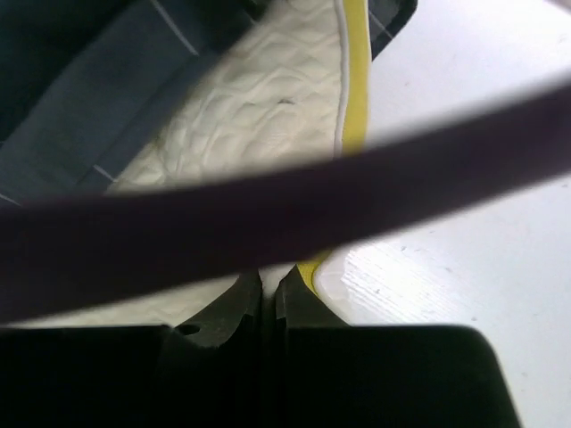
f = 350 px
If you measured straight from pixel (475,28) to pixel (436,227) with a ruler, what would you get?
around 20.7 cm
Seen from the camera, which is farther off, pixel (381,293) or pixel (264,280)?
pixel (381,293)
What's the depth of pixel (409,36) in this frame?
around 34.1 cm
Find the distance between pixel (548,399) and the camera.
around 29.6 cm
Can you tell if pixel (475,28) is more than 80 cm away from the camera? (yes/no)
no
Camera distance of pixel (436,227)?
around 31.4 cm
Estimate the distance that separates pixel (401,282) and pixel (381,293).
around 2.0 cm
